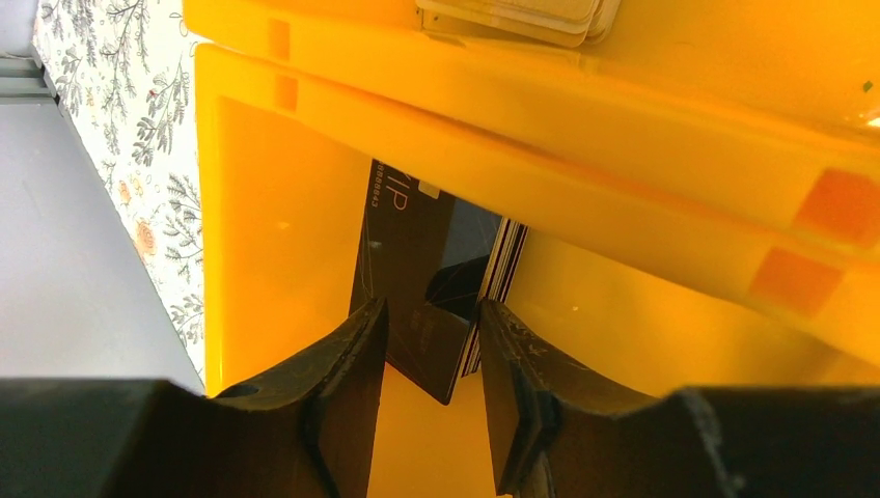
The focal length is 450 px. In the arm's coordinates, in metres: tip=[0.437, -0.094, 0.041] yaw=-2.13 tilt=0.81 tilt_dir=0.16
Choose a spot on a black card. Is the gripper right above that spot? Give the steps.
Black card: at (429, 232)
Going straight down, the gripper lands at: (435, 309)
Offset right in the image ≈ 0.001 m
Offset up in the image ≈ 0.027 m
Image right, in the arm's axes = (cos(yaw), sin(yaw)) = (cos(-2.13), sin(-2.13)) = (-0.531, -0.848)
Image up, in the arm's axes = (-sin(yaw), cos(yaw)) = (0.848, -0.531)
Move = offset right * image right + offset up * image up = 0.001 * (-0.531, -0.848) + 0.027 * (0.848, -0.531) = (0.022, -0.015) m
Target = tip + move = (0.437, -0.094) + (0.022, -0.015) = (0.459, -0.109) m
Length of the move = sqrt(0.022^2 + (-0.015)^2) = 0.027 m
Lined up (within 0.02 m)? 0.027 >= 0.02, so no
